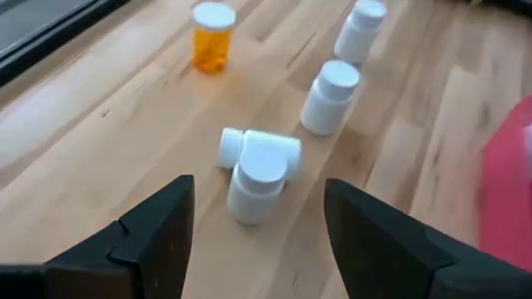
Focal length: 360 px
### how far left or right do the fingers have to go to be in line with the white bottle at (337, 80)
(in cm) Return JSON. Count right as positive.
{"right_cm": 8}

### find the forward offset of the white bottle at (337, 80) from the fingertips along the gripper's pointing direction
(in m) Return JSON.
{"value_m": 0.22}

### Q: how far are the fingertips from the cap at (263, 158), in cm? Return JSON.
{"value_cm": 15}

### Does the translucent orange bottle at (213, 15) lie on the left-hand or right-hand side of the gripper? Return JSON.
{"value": "left"}

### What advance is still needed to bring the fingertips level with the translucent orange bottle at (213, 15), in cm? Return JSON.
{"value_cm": 29}

